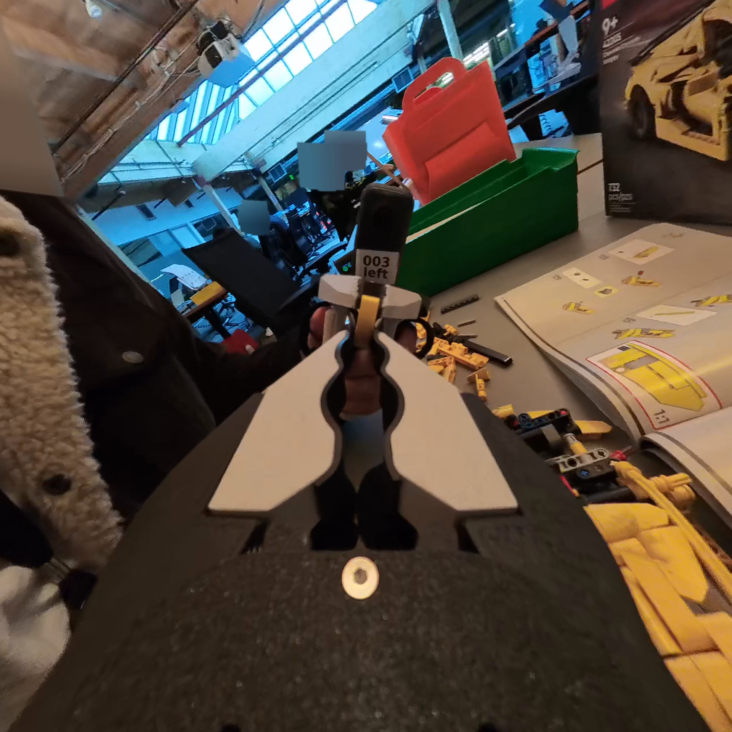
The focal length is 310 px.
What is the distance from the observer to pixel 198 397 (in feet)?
1.118

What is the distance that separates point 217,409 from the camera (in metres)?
0.395

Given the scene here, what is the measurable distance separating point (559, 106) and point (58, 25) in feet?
16.566

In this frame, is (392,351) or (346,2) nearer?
(392,351)

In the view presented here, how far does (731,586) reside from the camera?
94 millimetres

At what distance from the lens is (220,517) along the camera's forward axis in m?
0.063

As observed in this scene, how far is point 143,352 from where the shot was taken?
11.43 inches

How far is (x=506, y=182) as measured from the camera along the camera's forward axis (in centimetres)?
57.6

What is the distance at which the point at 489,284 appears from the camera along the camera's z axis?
45.2cm

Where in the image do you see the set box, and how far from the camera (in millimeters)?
[669, 106], 298 millimeters

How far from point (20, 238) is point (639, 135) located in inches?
22.17

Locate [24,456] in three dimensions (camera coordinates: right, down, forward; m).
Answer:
(-0.213, 0.056, 0.191)

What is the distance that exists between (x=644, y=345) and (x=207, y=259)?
3.970 ft

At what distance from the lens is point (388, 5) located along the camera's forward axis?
16.196 ft

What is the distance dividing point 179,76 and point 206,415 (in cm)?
567.3

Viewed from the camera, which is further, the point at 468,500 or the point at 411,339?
the point at 411,339

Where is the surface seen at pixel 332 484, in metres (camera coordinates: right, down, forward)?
(-0.008, 0.028, 0.072)

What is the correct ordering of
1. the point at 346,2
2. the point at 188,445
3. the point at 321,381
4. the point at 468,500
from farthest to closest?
the point at 346,2 > the point at 188,445 > the point at 321,381 > the point at 468,500
